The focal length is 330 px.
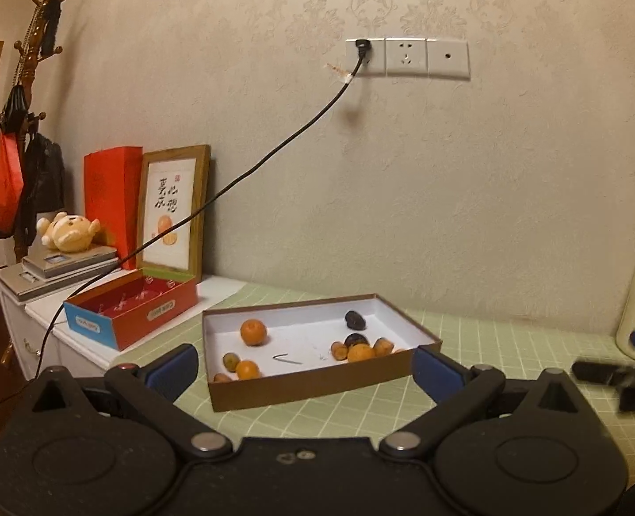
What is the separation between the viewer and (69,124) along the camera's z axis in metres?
1.040

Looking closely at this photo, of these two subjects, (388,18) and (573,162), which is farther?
(388,18)

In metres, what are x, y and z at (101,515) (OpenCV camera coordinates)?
(-0.034, 0.041, 0.031)

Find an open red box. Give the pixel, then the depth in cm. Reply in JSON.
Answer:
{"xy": [138, 310], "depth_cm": 50.0}

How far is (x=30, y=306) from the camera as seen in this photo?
22.30 inches

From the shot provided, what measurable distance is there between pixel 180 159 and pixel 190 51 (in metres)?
0.338

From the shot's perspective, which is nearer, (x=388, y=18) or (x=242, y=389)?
(x=242, y=389)

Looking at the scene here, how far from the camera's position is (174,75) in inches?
31.36

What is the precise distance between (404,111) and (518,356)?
51.9 centimetres

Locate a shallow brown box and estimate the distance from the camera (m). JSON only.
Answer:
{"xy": [315, 385], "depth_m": 0.390}

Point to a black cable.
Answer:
(263, 162)

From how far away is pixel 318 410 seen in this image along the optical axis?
1.224 ft

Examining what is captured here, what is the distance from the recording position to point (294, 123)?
0.707 meters

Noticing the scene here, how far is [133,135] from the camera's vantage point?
89.8 cm

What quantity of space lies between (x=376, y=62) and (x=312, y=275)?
1.657 feet

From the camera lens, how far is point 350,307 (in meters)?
0.627

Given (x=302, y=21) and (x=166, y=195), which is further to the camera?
(x=166, y=195)

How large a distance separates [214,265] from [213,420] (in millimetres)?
575

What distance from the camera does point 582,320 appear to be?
554mm

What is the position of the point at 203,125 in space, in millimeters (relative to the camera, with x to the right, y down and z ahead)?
(-300, -355, 793)
